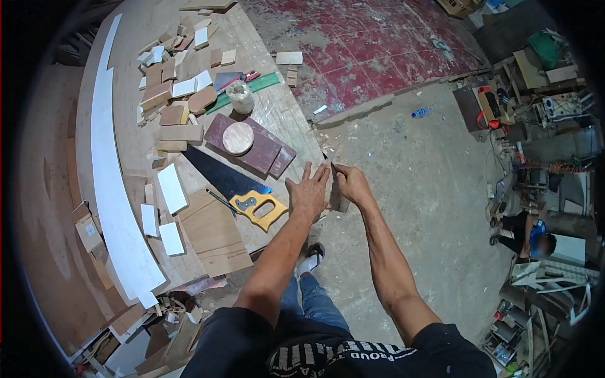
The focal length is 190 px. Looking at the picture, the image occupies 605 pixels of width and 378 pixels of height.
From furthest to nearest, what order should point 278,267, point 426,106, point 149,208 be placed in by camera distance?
point 426,106
point 149,208
point 278,267

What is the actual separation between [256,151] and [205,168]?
18.1 cm

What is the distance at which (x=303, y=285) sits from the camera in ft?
3.32

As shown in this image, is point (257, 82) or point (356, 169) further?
point (257, 82)

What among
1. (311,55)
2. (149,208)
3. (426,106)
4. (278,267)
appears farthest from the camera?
(426,106)

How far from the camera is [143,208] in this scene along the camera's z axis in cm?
46.6

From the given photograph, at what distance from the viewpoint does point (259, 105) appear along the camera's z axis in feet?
1.78

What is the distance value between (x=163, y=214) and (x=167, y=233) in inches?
2.59

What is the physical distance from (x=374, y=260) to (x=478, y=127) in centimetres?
196.2

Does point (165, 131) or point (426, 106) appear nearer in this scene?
point (165, 131)

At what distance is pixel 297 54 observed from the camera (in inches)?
42.54

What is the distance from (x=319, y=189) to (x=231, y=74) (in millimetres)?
486

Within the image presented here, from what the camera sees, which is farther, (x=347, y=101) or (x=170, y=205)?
(x=347, y=101)

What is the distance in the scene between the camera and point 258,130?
0.52 metres

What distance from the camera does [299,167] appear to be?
1.864 ft

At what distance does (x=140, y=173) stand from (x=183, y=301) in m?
1.27

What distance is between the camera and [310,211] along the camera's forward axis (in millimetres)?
443

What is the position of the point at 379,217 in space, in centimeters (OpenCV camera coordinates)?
(14.6, 4.8, 40.7)

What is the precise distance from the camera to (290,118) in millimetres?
555

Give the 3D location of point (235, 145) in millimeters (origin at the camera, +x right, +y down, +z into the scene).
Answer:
(-211, -134, 484)

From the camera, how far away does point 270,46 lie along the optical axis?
108.8cm

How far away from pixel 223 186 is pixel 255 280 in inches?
14.19

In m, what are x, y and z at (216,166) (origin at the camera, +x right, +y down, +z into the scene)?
(-0.292, -0.087, 0.535)
